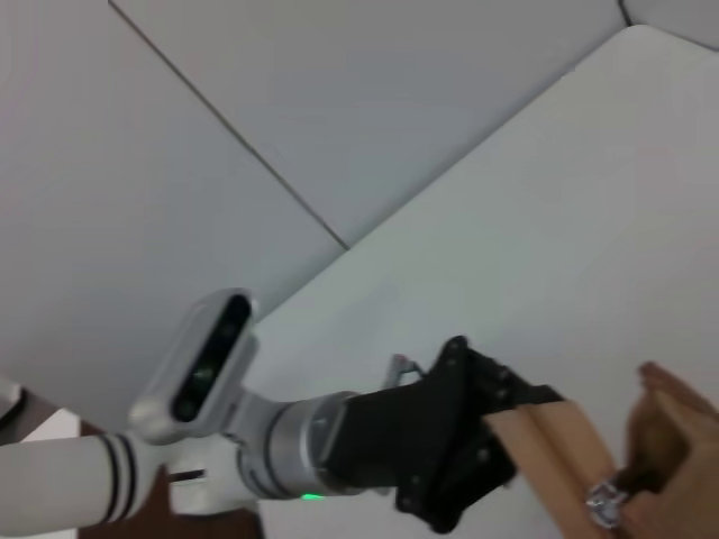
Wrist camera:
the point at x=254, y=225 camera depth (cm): 76.3
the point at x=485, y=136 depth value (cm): 78.8
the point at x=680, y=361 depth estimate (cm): 48.4
